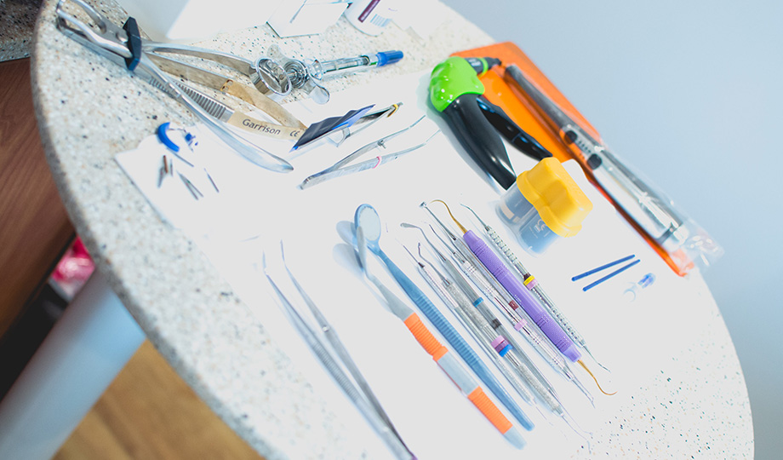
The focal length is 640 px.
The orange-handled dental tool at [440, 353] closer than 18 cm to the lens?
Nope
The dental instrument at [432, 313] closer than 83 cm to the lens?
Yep
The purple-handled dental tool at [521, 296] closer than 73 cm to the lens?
Yep
